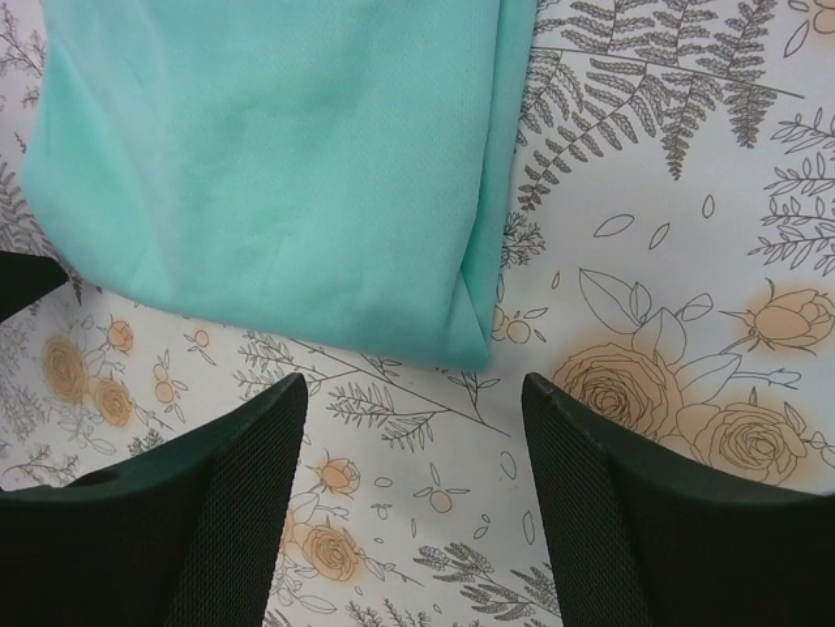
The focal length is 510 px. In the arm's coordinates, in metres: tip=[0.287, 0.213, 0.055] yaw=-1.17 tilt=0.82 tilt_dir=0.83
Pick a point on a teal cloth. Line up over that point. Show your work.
Teal cloth: pixel (277, 166)
Where the gripper would land: (447, 365)
Gap right in the image ≈ -0.055 m
Gap up in the image ≈ 0.066 m
Image right, in the arm's axes = (cos(yaw), sin(yaw)) = (cos(-1.17), sin(-1.17)) = (0.390, -0.921)
Image up, in the arm's axes = (-sin(yaw), cos(yaw)) = (0.921, 0.390)
Move = gap right × image right + gap up × image up = -0.055 × (0.390, -0.921) + 0.066 × (0.921, 0.390) = (0.039, 0.076) m
Target = tip + move = (0.287, 0.213) + (0.039, 0.076) = (0.326, 0.289) m
Distance to move = √(0.039² + 0.076²) = 0.085 m
Lined up already (within 0.02 m)? 0.085 ≥ 0.02, so no
